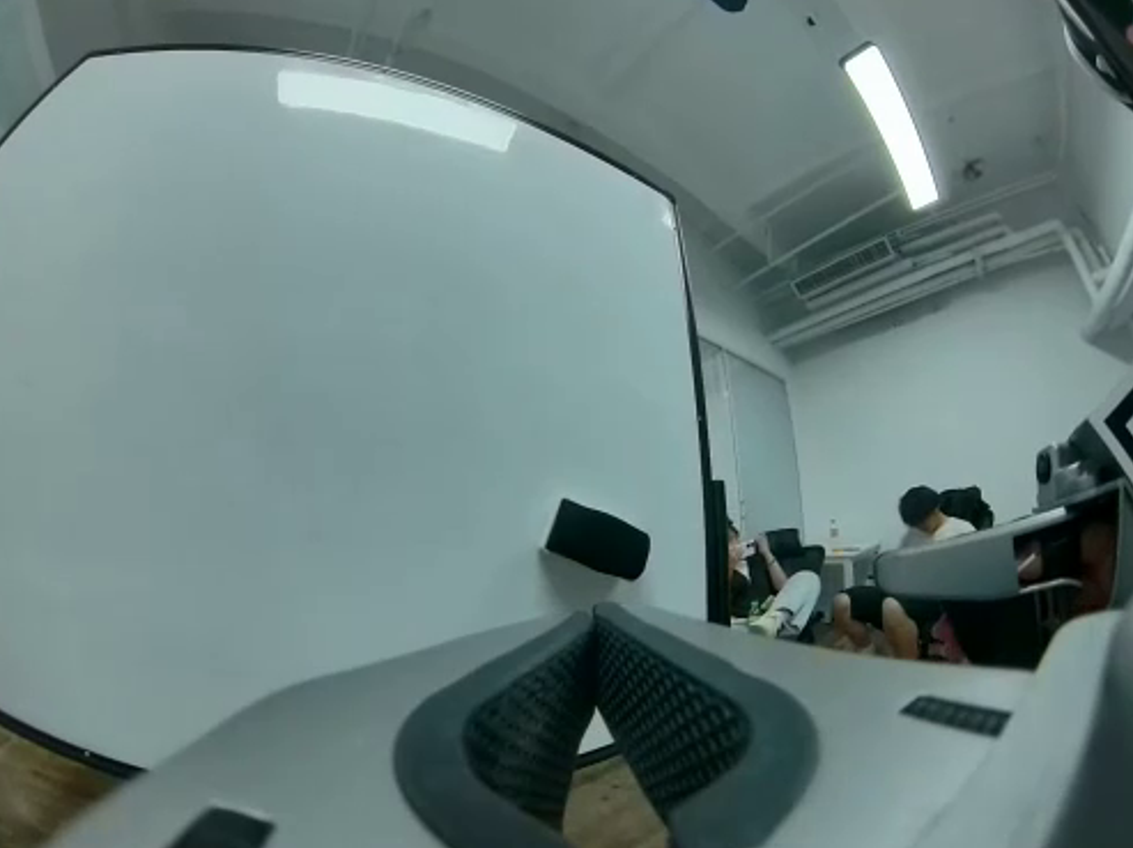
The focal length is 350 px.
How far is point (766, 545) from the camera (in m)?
1.750
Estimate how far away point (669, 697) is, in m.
0.068
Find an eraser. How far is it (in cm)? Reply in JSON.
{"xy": [596, 538], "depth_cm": 31.6}
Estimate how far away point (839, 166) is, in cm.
187.8
